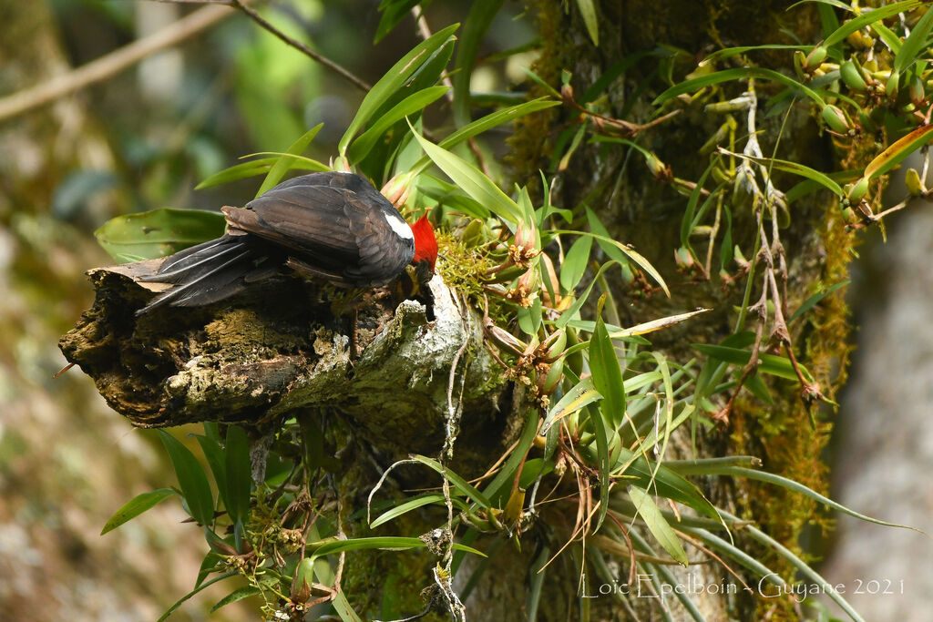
the mossy log physical width (m): 0.129
the lineated woodpecker width, estimated (m): 0.088
the narrow green leaf seen at (x=802, y=491) camera depth (m): 1.135
